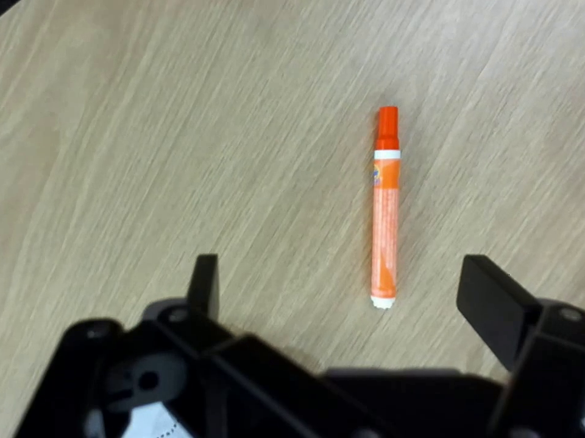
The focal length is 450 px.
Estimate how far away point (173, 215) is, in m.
0.317
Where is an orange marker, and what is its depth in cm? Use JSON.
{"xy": [386, 148], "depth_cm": 28.2}
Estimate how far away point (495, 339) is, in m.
0.136
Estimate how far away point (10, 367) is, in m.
0.344
